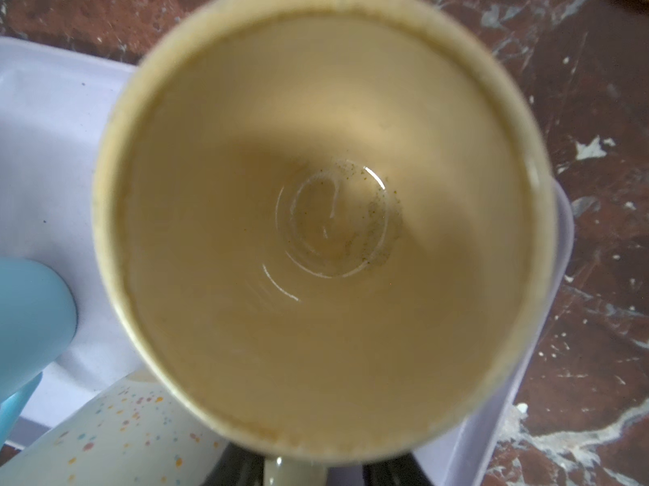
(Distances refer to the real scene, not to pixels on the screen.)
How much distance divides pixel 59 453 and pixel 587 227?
0.225 metres

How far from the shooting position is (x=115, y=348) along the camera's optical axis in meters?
0.160

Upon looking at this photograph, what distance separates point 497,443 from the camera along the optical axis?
0.150 meters

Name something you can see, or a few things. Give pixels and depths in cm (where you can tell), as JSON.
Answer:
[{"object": "beige cup", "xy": [313, 211]}, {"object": "lavender tray", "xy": [18, 126], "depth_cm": 14.6}]

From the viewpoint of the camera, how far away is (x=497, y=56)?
0.413 ft

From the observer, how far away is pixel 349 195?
0.130 metres

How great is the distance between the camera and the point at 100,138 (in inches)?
5.68

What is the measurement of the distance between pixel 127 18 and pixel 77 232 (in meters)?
0.112

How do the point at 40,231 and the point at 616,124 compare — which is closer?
the point at 616,124

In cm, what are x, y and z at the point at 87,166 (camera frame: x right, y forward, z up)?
(-13.2, 14.6, 4.0)

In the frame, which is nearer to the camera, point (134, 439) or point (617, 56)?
point (134, 439)

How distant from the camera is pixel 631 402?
0.141 m

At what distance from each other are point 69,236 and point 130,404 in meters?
0.106

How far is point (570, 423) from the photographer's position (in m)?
0.145

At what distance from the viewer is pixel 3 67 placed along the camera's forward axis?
0.456 feet

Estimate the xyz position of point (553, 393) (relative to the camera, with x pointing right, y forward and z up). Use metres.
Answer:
(0.115, 0.144, -0.071)

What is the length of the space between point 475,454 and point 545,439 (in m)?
0.040

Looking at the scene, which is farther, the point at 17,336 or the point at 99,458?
the point at 17,336
